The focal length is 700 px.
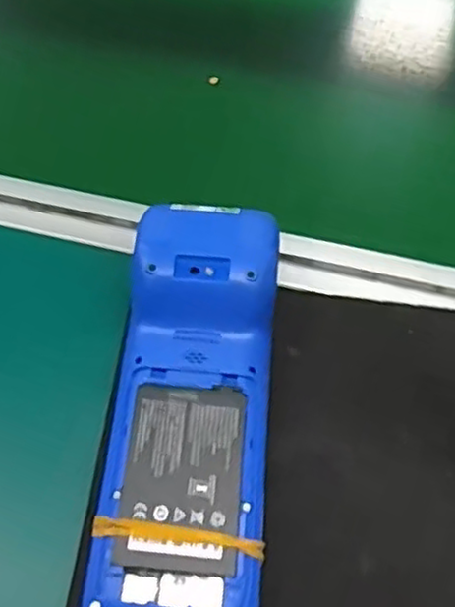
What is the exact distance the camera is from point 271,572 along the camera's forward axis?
348mm

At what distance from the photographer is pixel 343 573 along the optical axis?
1.160 ft

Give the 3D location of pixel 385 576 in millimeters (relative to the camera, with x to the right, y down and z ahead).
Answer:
(77, 134, 354)

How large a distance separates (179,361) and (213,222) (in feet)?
0.258

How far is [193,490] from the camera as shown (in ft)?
1.140

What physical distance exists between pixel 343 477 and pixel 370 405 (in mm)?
45

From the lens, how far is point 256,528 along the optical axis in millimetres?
347

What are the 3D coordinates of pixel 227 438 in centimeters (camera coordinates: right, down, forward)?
(0.0, 6.8, 35.9)

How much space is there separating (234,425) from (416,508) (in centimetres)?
10.3

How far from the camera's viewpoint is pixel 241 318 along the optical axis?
1.254ft

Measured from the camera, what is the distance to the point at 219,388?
0.377m

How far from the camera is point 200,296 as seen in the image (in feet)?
1.243

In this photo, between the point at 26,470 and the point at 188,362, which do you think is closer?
the point at 188,362

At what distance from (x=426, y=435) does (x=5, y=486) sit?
328 mm

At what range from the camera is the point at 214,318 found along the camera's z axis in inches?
15.07

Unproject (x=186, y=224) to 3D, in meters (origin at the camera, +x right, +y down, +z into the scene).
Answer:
(-0.023, -0.044, 0.385)

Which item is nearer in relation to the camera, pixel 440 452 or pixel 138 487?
pixel 138 487

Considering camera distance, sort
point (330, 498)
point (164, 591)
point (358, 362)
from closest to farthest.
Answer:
point (164, 591), point (330, 498), point (358, 362)

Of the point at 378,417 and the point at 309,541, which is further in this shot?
the point at 378,417

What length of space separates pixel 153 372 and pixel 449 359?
17.2 centimetres

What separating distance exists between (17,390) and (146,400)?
212 millimetres

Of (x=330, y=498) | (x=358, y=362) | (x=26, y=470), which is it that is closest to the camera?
(x=330, y=498)

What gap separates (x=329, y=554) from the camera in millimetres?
357
